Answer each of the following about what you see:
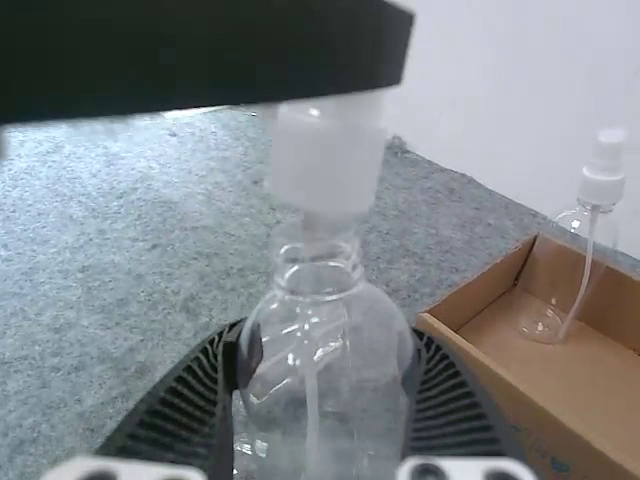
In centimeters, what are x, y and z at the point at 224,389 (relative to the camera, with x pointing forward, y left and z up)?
(10.0, 2.3, -3.3)

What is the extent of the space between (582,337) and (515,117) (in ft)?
0.79

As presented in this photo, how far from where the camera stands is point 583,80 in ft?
1.33

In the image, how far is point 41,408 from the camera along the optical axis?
0.23 m

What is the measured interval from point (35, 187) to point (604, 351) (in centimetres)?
46.5

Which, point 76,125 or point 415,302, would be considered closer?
point 415,302

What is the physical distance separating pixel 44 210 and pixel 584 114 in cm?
47.4

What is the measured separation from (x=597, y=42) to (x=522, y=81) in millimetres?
71

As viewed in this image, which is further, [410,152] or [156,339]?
[410,152]

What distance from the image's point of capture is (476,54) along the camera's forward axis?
468 mm

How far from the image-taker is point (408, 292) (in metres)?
0.34

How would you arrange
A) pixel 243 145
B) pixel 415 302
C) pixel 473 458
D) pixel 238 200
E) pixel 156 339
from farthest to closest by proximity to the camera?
pixel 243 145 → pixel 238 200 → pixel 415 302 → pixel 156 339 → pixel 473 458

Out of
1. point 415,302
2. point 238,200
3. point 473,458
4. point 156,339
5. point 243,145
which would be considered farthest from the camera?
point 243,145

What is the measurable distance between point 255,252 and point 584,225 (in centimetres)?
23.2

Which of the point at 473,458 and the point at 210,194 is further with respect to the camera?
the point at 210,194

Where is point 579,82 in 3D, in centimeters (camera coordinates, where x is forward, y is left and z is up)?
(40.8, -22.5, 14.3)

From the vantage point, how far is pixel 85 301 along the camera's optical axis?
293 mm

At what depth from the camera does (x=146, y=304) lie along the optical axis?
0.979ft

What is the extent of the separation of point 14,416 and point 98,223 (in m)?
0.17

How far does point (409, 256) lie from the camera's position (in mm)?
380

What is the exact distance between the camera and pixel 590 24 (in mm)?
387

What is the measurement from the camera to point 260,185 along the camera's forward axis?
1.458ft

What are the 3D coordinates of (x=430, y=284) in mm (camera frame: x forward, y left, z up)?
(354, -79, -34)
